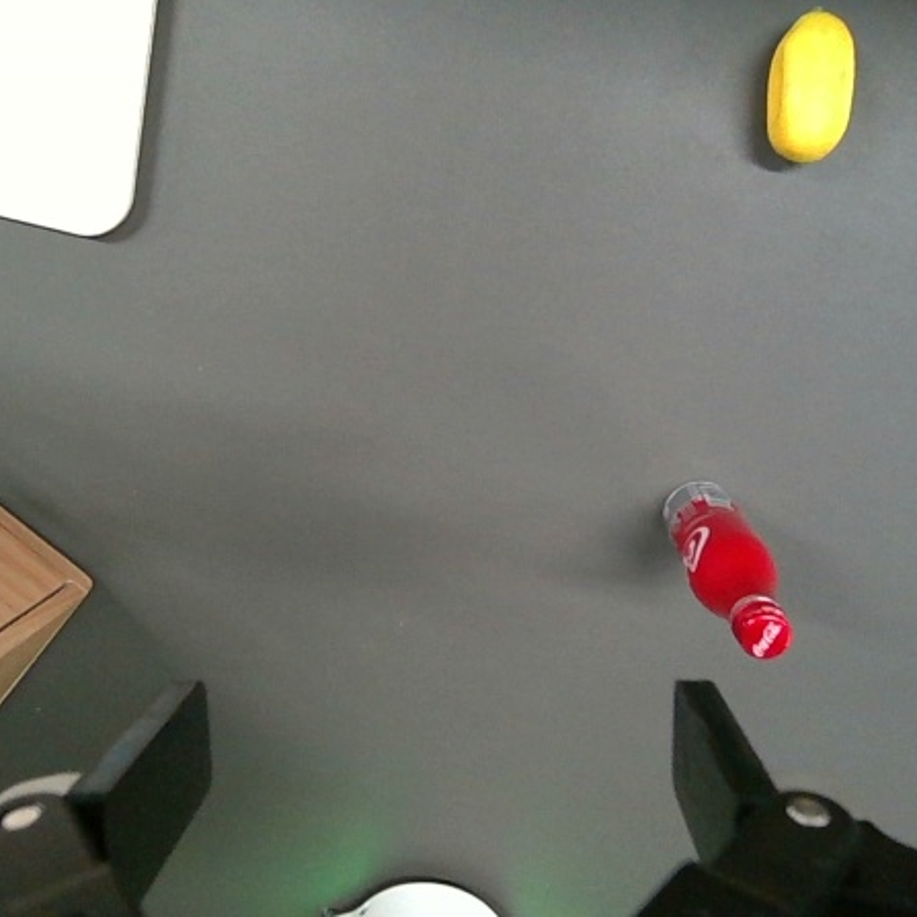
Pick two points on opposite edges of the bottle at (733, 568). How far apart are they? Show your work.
Real size ≈ 4.9 cm
Opposite edges: (692, 589), (767, 552)
Size in pixels = √((767 − 692)² + (589 − 552)²) = 84 px
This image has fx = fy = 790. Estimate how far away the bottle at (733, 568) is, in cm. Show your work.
Depth = focal length × real size / size in pixels = 790 × 4.9 / 84 = 46.1 cm
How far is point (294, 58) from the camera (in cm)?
51.5
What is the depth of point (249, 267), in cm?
54.6
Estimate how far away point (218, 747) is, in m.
0.632
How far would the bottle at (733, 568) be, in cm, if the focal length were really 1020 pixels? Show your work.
Depth = focal length × real size / size in pixels = 1020 × 4.9 / 84 = 59.5 cm
